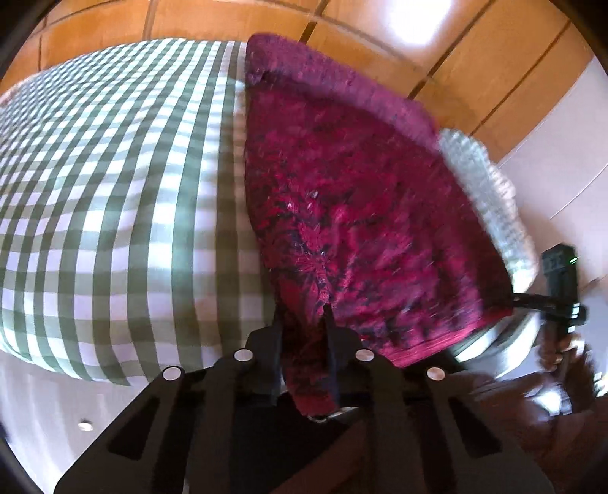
Which of the spot at (372, 167) and the spot at (352, 74) is at the front, depth-wise?
Answer: Checking the spot at (372, 167) against the spot at (352, 74), the one with less depth is the spot at (372, 167).
How far back from the lens is the spot at (377, 363), in cm?
Answer: From the lens, the spot at (377, 363) is about 7.0 centimeters away.
How far into the scene is the spot at (178, 400), counting from the camera, in cm?
Answer: Measured from the camera, the spot at (178, 400) is 5.2 centimeters away.
Could you figure out which of the spot at (400, 192) and the spot at (252, 166) is farther away?
Answer: For the spot at (400, 192) versus the spot at (252, 166), the deeper object is the spot at (400, 192).
How far from the spot at (178, 400) is the spot at (400, 192), in cm?
Answer: From the spot at (400, 192) to the spot at (178, 400) it is 26.9 centimeters.
